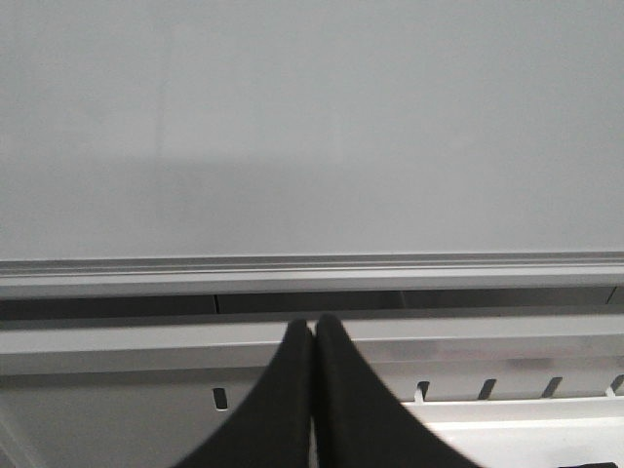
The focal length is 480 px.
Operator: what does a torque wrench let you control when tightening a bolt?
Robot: How much torque is applied
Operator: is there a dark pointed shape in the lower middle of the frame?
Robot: Yes, a dark shape tapers to a point there.
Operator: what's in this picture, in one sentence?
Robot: A close view of a plain pale grey panel with horizontal metal-looking rails below it, and a dark pointed shape at the bottom center.
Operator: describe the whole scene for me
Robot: A smooth, blank grey-white surface fills the upper half of the view. Below it run long horizontal rails with a dark gap between them, and under those are a few small dark slots or fittings. A dark, blurry wedge, probably the gripper, pokes up from the bottom edge.
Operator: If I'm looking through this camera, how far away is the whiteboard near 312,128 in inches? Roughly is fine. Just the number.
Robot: 7
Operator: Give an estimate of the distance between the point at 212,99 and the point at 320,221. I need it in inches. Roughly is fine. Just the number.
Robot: 3
